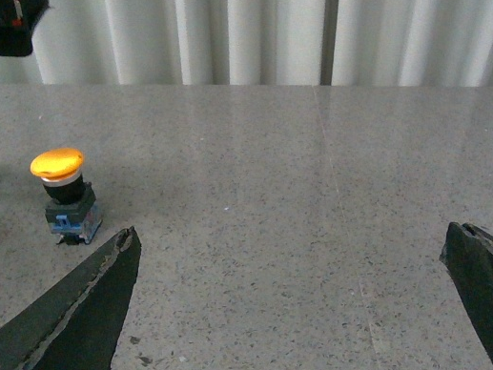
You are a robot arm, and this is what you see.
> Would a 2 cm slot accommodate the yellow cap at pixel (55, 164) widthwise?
No
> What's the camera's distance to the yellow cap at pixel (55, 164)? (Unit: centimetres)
29 cm
